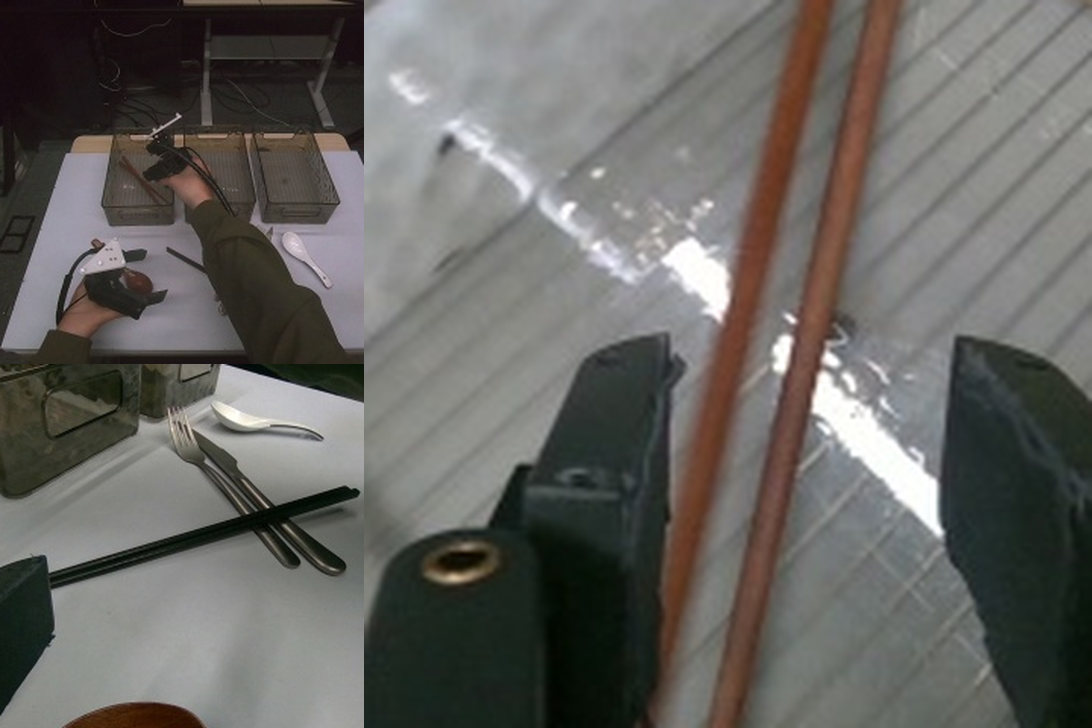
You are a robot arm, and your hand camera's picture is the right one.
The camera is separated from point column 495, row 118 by 0.191 metres.
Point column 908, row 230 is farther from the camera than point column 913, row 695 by 0.037 metres.
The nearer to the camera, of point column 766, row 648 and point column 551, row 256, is point column 766, row 648.
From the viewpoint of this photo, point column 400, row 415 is 0.200 metres away.
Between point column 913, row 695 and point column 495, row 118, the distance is 0.140 metres.
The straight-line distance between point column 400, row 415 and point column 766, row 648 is 0.091 metres.
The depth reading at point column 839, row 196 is 0.209 metres.
